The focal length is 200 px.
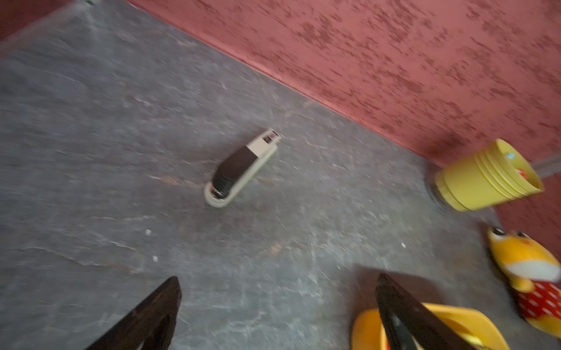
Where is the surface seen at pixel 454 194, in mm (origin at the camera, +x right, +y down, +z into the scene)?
(410, 46, 457)

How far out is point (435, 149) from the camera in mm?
593

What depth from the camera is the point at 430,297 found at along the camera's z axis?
34.9 cm

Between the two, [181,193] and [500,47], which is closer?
[181,193]

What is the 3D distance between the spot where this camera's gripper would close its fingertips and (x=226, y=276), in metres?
0.165

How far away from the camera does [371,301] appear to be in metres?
0.297

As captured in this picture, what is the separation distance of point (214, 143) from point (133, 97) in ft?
0.428

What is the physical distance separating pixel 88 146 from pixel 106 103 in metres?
0.068

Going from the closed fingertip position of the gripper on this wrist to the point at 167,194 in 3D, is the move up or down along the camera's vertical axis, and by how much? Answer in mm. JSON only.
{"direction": "up", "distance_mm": 25}

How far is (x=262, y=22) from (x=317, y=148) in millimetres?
263

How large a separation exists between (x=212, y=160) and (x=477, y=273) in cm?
60.1

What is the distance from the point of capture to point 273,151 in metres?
0.351

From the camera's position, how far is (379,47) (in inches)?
15.79

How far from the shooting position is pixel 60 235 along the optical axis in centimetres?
19.2

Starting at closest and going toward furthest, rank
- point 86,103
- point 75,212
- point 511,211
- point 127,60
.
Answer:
point 75,212, point 86,103, point 127,60, point 511,211

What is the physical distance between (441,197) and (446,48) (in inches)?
12.18

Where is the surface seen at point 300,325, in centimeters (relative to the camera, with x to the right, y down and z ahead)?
(2.7, 17.5, 24.3)

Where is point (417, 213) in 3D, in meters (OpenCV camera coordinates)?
(0.316, 0.086, 0.446)

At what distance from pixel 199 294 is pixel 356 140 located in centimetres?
43.1

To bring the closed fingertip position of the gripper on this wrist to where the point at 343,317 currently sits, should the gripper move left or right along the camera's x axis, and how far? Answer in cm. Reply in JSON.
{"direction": "right", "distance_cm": 9.0}

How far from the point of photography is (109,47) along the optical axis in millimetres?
315

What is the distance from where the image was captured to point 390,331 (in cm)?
8.4

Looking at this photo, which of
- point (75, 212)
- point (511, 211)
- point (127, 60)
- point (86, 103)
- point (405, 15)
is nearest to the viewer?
point (75, 212)

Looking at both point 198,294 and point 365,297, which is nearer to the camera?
point 198,294

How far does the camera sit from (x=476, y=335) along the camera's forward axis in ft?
0.983

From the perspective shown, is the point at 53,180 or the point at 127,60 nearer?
the point at 53,180

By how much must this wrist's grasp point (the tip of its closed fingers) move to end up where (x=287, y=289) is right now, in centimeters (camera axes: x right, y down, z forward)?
(1.2, 9.0, 16.1)
